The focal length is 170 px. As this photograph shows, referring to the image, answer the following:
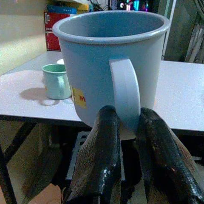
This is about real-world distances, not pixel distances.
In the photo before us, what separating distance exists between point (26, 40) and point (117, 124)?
88.1cm

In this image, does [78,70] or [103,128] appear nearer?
[103,128]

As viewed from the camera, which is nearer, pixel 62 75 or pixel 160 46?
pixel 160 46

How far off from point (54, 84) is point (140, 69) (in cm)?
36.6

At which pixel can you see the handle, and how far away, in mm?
[125, 95], 83 mm

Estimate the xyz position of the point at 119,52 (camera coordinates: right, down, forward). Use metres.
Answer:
(0.010, -0.027, 0.093)

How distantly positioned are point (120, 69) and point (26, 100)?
429mm

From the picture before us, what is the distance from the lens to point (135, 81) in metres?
0.084

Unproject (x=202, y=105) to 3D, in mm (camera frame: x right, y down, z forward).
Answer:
(291, 11, 479)

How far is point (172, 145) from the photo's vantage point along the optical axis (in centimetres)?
6.1

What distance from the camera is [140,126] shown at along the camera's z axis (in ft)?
0.270

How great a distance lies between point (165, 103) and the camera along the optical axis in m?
0.480

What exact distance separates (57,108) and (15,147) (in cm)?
29.1

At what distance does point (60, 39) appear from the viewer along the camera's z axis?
112 millimetres

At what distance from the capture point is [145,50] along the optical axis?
0.320 ft

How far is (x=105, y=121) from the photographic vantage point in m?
0.078

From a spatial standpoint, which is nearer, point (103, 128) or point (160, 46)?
point (103, 128)

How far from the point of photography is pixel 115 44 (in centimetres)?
9.1
